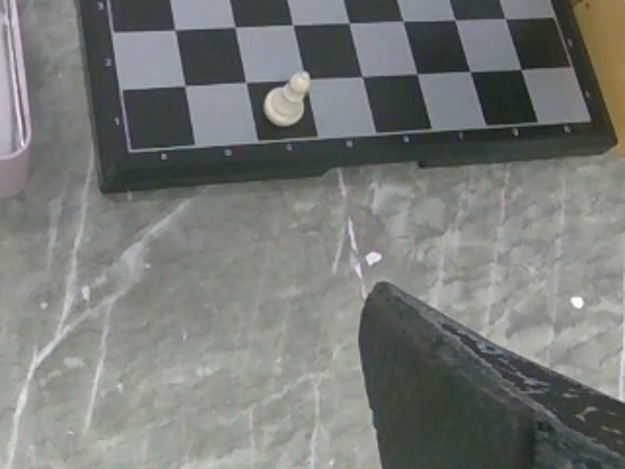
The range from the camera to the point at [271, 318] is 40.7 cm.
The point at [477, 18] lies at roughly 48.4 cm from the camera.
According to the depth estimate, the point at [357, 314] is 42.3 cm from the camera.
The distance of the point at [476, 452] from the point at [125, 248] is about 30.8 cm.
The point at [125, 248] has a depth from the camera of 39.1 cm.
